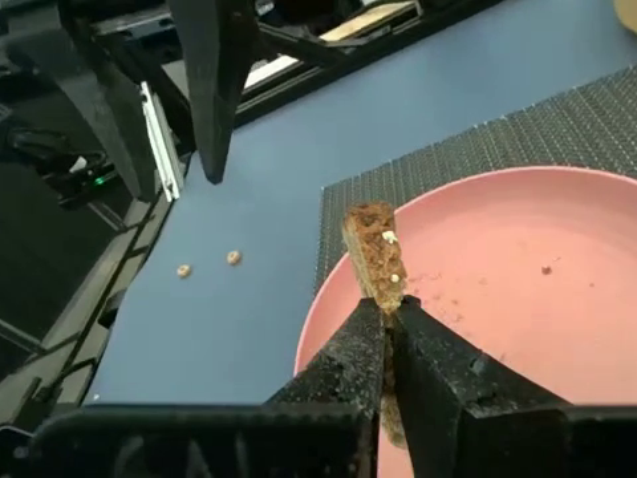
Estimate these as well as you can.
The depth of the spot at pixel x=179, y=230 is 459 mm.
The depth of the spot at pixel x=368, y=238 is 108 mm.
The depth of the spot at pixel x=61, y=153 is 642 mm.
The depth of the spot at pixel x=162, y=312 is 373 mm.
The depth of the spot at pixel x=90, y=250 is 2450 mm.
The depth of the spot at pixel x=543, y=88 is 311 mm.
